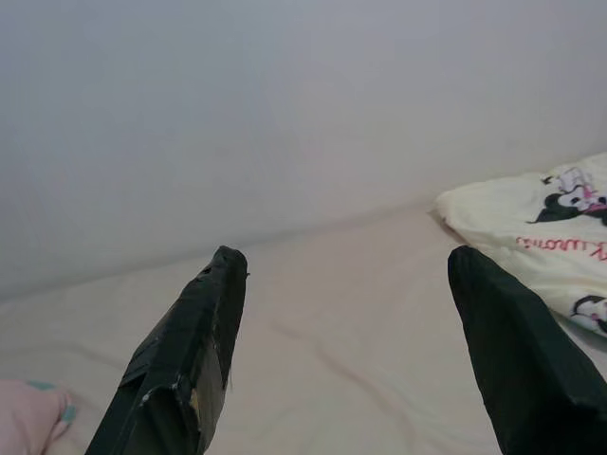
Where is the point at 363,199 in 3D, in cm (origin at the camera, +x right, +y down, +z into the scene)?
(13.1, -6.6, 94.1)

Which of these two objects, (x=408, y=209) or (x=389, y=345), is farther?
(x=408, y=209)

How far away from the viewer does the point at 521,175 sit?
0.942 meters

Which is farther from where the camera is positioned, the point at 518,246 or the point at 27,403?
the point at 518,246

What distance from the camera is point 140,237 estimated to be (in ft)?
2.817

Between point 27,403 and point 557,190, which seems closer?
point 27,403

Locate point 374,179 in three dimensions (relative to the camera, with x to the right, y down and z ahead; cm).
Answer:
(15.3, -11.2, 92.1)

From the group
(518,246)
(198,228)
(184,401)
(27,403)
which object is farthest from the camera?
(198,228)

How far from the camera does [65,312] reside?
796mm

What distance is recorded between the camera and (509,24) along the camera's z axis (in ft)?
2.741

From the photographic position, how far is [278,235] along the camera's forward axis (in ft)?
3.044

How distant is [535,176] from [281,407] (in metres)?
0.773

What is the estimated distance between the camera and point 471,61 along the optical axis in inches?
33.48

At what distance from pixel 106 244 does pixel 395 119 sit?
27.26 inches

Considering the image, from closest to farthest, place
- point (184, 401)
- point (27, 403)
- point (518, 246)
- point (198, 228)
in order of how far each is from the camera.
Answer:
point (184, 401)
point (27, 403)
point (518, 246)
point (198, 228)

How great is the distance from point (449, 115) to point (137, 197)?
71.2cm

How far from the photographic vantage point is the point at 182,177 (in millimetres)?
820

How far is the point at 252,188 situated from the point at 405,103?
0.383 metres

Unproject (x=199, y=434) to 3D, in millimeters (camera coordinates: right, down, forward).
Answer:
(-19, 36, 68)

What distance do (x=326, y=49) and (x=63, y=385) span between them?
0.768 m

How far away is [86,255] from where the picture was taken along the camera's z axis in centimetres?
85.2

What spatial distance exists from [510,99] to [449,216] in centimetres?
31.8

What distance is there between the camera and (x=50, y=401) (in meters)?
0.546
